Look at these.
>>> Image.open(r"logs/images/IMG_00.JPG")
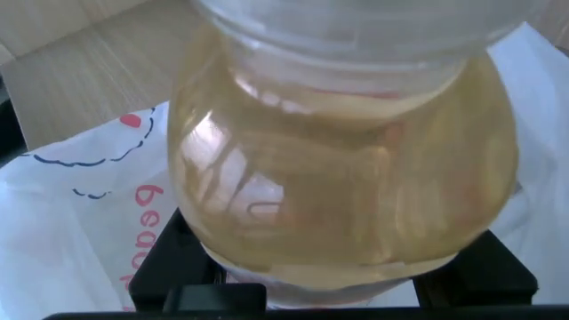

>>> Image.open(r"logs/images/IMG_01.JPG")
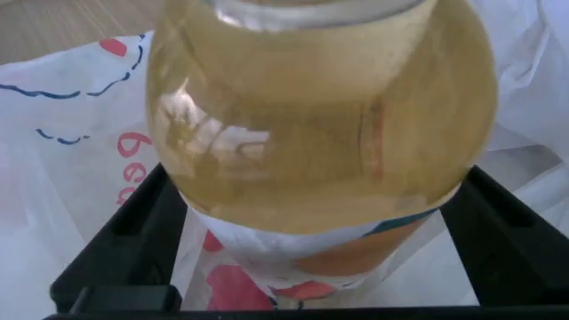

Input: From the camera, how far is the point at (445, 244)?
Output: 16.1 centimetres
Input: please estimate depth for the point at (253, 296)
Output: 15.3 centimetres
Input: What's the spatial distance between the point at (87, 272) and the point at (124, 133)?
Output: 9.4 centimetres
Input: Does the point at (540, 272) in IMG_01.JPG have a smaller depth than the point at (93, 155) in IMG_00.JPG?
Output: Yes
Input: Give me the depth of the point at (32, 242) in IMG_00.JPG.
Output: 12.7 centimetres
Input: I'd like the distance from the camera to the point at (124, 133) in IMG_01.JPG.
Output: 14.4 centimetres
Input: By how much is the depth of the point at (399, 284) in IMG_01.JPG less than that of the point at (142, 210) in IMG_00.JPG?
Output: 2.6 centimetres
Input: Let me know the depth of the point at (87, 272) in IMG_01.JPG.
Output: 6.5 centimetres
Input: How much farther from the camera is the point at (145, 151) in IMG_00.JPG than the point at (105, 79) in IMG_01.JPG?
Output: 3.7 centimetres
